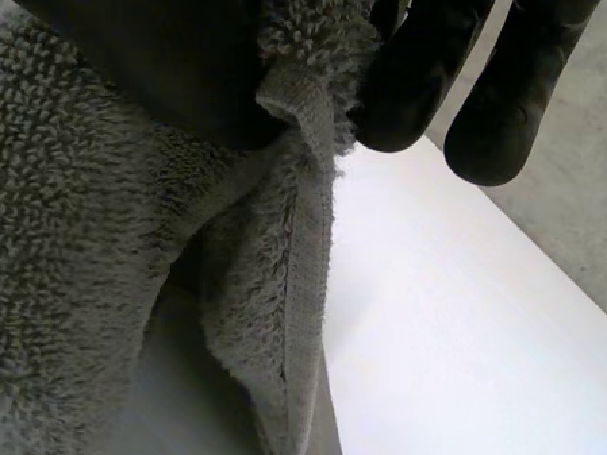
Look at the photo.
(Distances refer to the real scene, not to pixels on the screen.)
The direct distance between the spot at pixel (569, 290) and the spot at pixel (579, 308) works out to 2 cm.
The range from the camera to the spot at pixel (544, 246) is 64 cm.
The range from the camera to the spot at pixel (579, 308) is 59 cm.
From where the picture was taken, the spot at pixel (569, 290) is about 60 cm away.
